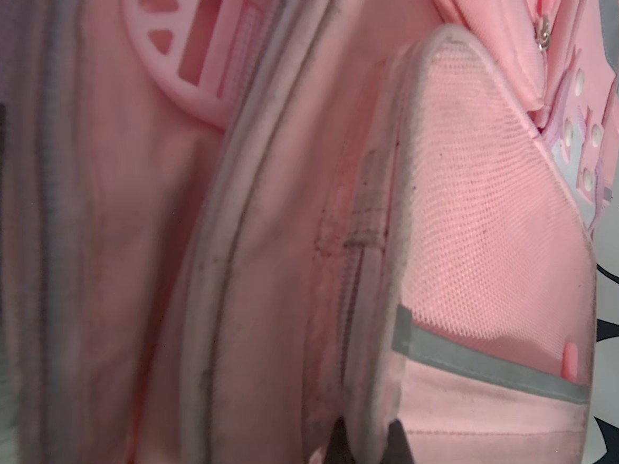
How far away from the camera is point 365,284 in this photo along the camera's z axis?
0.087m

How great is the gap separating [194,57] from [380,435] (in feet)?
0.302

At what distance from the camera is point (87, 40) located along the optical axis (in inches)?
3.14

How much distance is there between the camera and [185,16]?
0.089 m

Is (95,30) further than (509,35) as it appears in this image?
No

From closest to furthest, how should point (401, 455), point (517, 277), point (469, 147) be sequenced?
point (401, 455) < point (469, 147) < point (517, 277)

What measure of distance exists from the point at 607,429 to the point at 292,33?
774mm

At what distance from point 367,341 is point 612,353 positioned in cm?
68.8

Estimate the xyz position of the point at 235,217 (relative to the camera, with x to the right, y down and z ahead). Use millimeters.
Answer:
(-15, -3, 82)

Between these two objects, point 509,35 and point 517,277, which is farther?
point 517,277

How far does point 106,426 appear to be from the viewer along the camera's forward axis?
0.281 ft

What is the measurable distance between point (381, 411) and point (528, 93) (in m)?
0.146

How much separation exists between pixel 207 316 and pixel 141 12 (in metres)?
0.064

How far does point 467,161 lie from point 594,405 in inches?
27.07

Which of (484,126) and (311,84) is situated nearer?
(311,84)

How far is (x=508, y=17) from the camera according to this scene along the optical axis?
0.405ft

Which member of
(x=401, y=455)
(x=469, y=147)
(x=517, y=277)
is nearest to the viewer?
(x=401, y=455)

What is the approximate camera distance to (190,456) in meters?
0.084

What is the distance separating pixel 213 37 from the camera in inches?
3.62

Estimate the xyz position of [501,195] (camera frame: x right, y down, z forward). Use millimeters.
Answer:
(80, -14, 136)

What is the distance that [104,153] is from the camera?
3.25 inches

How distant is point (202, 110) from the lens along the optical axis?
3.59 inches

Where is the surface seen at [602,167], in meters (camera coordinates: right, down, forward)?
(0.259, -0.054, 0.279)
